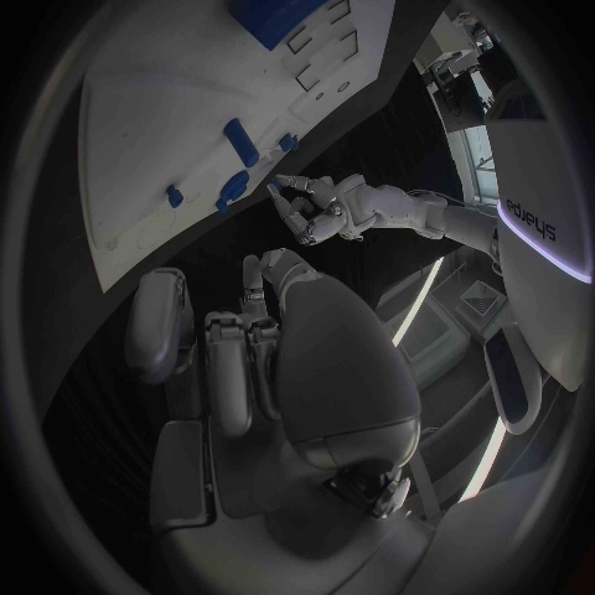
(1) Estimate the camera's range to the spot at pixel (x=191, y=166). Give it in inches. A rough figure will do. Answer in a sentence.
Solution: The camera's distance to the spot at pixel (x=191, y=166) comes out to 5 inches.
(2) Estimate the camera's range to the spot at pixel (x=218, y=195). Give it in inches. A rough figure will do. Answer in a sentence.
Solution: The spot at pixel (x=218, y=195) appears at a camera distance of 10 inches.
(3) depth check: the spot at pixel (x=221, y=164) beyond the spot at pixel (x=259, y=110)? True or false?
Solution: true
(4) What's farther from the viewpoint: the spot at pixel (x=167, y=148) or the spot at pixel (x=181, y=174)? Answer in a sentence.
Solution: Of the spot at pixel (x=167, y=148) and the spot at pixel (x=181, y=174), the one sitting further away is the spot at pixel (x=181, y=174).
